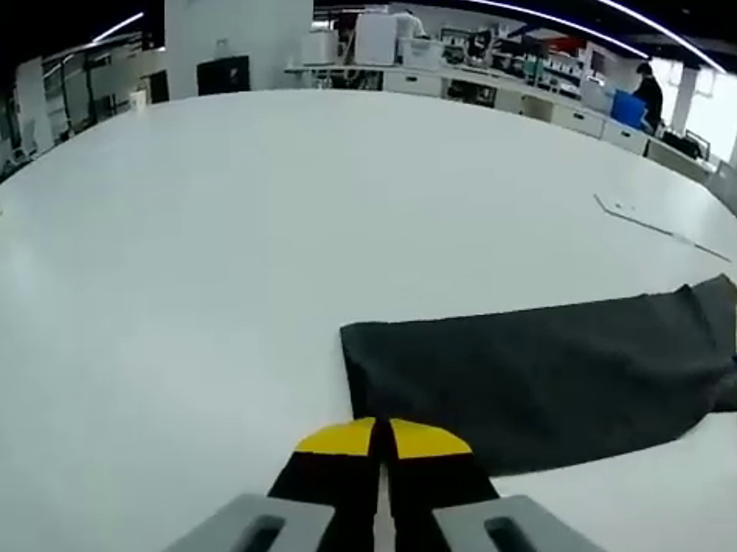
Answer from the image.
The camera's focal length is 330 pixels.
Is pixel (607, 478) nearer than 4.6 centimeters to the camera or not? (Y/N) N
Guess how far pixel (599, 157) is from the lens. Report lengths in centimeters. 57.4 centimeters
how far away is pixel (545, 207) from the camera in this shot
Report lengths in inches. 13.2 inches
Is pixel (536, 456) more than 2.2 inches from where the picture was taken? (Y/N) Y
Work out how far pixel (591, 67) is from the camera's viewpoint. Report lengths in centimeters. 364.7 centimeters
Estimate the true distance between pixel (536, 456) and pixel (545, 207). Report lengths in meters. 0.297 meters
